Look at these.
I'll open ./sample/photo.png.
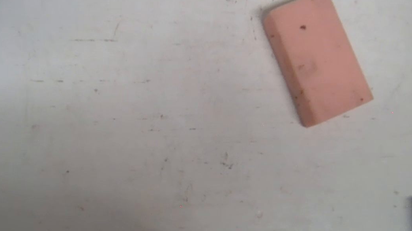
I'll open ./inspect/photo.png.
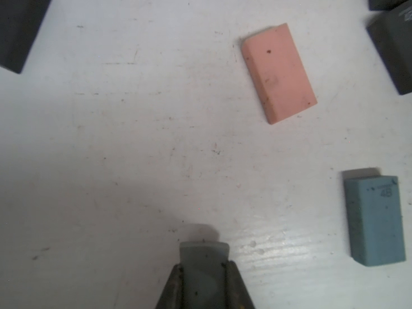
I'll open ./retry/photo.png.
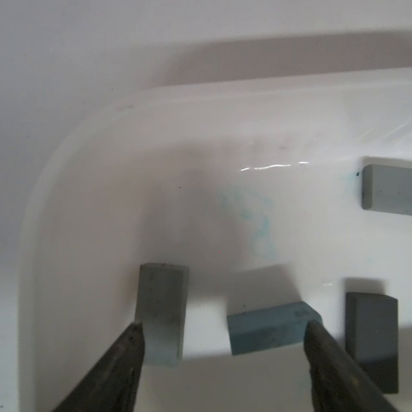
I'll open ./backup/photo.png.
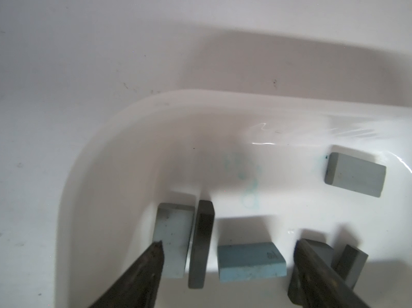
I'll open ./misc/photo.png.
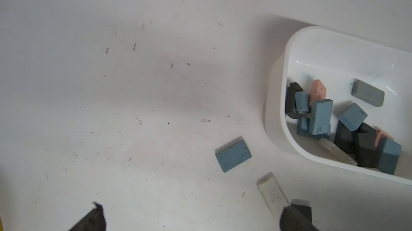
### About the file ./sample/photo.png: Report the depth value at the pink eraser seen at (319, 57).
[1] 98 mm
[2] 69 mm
[1]

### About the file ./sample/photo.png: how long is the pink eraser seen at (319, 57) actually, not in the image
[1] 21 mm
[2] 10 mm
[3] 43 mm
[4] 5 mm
[3]

